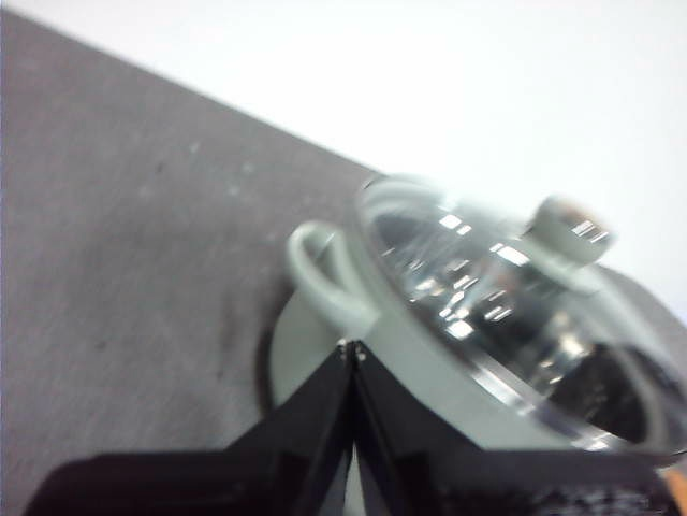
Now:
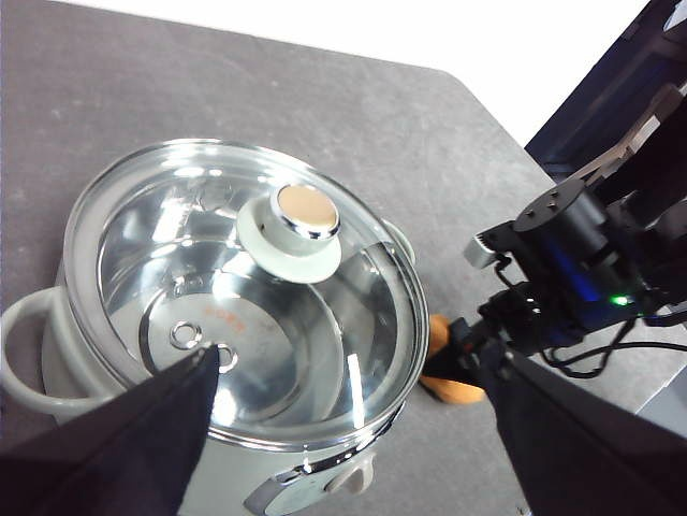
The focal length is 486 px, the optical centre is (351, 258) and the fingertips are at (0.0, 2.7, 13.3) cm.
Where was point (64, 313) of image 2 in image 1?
[346, 244]
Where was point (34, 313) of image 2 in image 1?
[317, 246]
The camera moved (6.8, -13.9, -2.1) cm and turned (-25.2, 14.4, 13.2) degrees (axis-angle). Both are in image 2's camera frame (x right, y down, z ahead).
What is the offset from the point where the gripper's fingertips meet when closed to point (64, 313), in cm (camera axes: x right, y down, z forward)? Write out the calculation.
Match in image 1: (346, 244)
Lens distortion: small
With the camera's turn undone = (346, 244) rotated by (25.2, -14.4, -13.2) degrees = (180, 25)
Shift in y = 25 - 313 = -288 px
Pixels from centre = 25 - 258 = -233 px
Depth = (focal length × move down - pixels from centre × move ahead) / shift = (486 × (-13.9) - (-233) × (-2.1)) / (-288) = (-6755.4 - 489.3) / (-288) = -7244.7 / (-288) = 25.2 cm
Right of the camera ≈ -14.7 cm
Down from the camera ≈ 2.8 cm
Offset = (right, down, depth) - fingertips = (-14.7, 2.8, 25.2) - (0.0, 2.7, 13.3) = (-14.7, 0.1, 11.9) cm
Between the fingers? no
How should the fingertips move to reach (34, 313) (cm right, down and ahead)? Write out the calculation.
Match in image 1: (317, 246)
Lens distortion: small
With the camera's turn undone = (317, 246) rotated by (25.2, -14.4, -13.2) degrees = (146, 34)
Shift in y = 34 - 313 = -279 px
Pixels from centre = 34 - 258 = -224 px
Depth = (focal length × move down - pixels from centre × move ahead) / shift = (486 × (-13.9) - (-224) × (-2.1)) / (-279) = (-6755.4 - 470.4) / (-279) = -7225.8 / (-279) = 25.9 cm
Right of the camera ≈ -16.7 cm
Down from the camera ≈ 2.9 cm
Offset = (right, down, depth) - fingertips = (-16.7, 2.9, 25.9) - (0.0, 2.7, 13.3) = (-16.7, 0.2, 12.6) cm
Between the fingers? no
